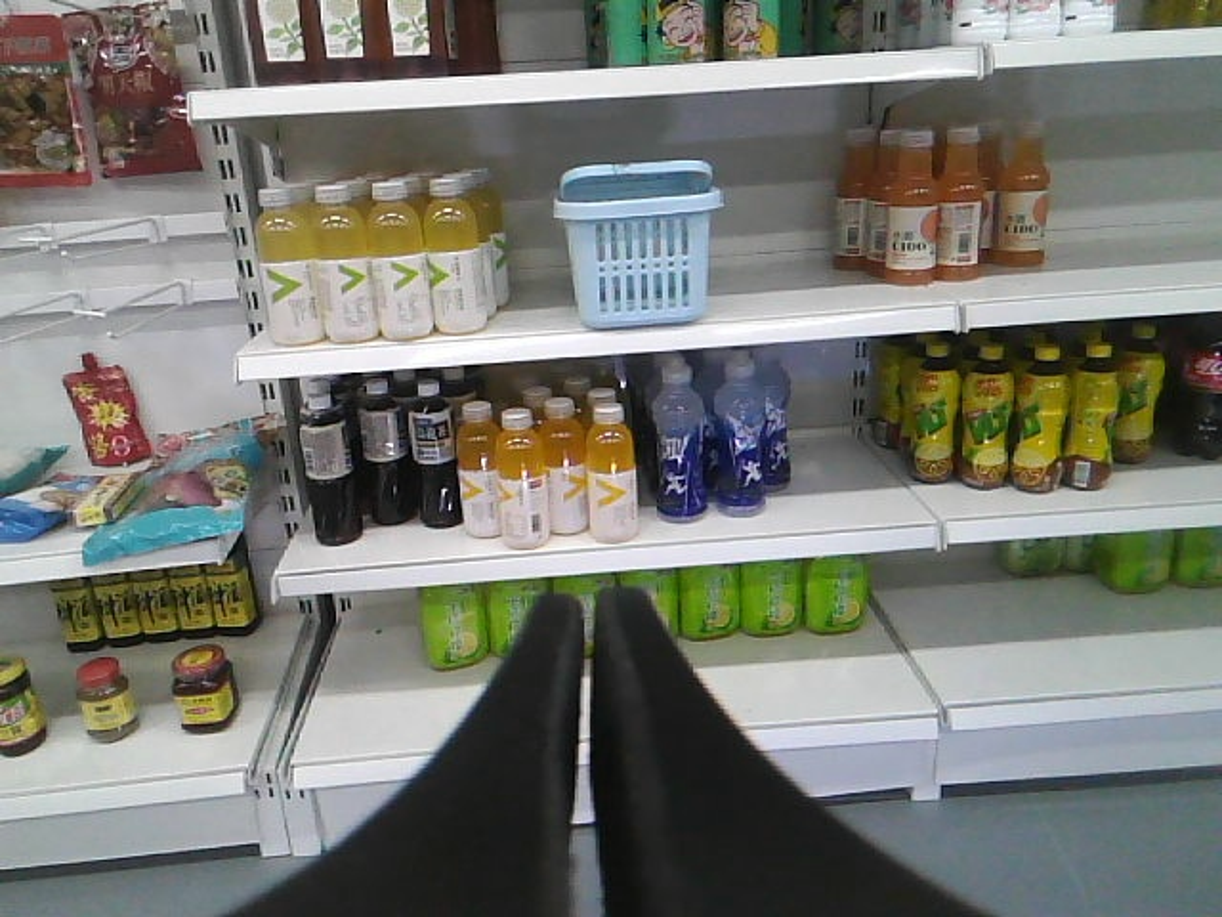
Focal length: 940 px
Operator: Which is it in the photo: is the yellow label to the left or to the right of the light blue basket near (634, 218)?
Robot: left
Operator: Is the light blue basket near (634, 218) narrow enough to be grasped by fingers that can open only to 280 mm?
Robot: yes
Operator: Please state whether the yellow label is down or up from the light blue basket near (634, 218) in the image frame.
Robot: down
